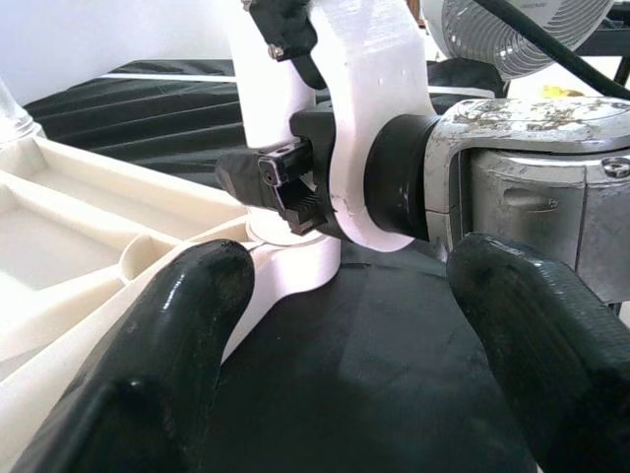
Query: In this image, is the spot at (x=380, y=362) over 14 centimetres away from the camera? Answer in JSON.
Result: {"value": true}
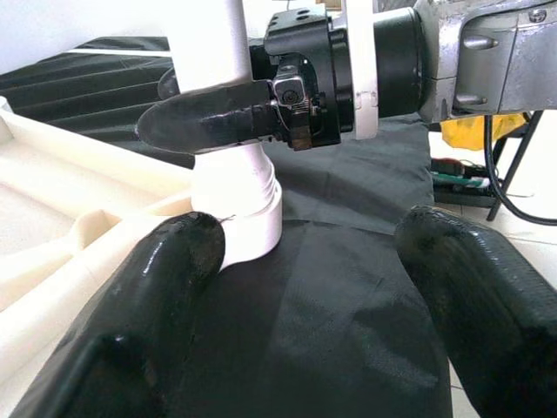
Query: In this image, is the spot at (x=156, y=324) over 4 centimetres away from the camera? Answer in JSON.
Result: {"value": true}
